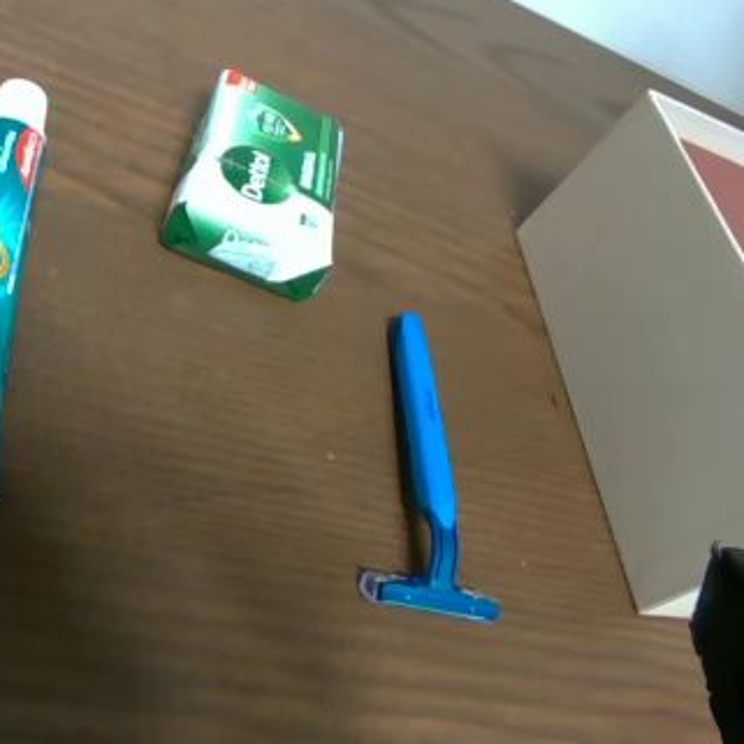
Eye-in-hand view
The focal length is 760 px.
For a two-finger grasp, how wide is the green soap packet at pixel (249, 223)?
a) 214 mm b) 107 mm c) 27 mm d) 54 mm
Answer:
d) 54 mm
Between the green soap packet at pixel (249, 223) and the razor at pixel (427, 592), what's the distance?
a) 221 mm b) 130 mm
Answer:
b) 130 mm
